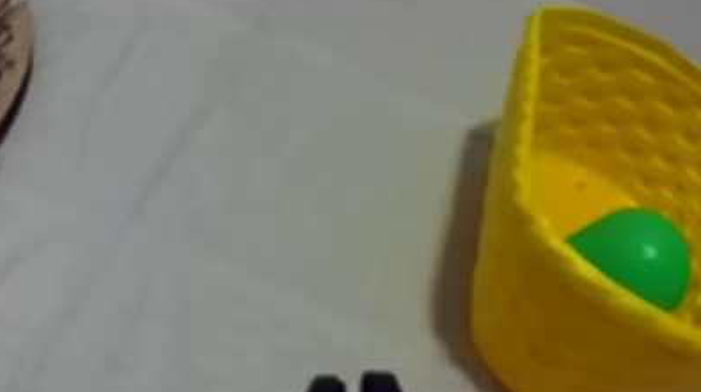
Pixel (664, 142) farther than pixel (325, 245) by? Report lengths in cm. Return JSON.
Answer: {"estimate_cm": 7.3}
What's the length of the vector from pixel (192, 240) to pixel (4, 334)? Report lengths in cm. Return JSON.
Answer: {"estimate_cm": 9.6}
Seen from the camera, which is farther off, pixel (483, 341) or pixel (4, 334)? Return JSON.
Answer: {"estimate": "pixel (483, 341)"}
